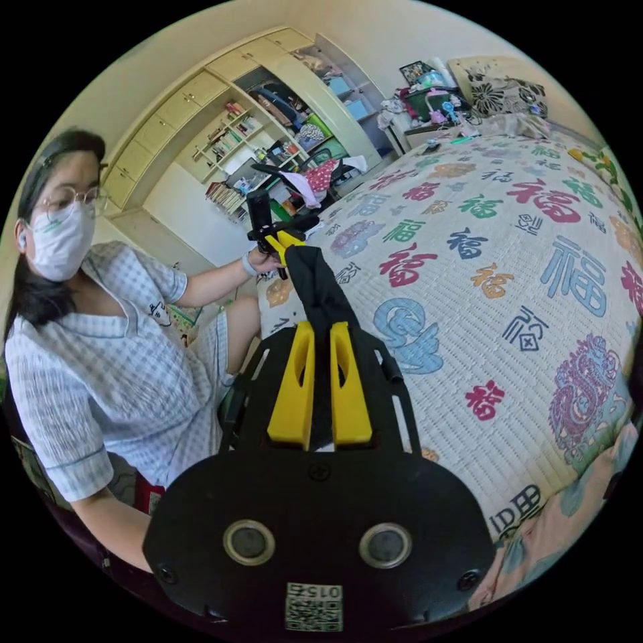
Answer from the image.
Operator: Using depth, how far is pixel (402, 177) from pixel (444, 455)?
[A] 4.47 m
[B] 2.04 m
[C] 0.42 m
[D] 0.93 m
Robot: [D]
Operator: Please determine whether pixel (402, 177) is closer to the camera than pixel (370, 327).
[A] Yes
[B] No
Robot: [B]
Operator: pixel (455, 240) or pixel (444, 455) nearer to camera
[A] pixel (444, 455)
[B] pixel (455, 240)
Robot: [A]
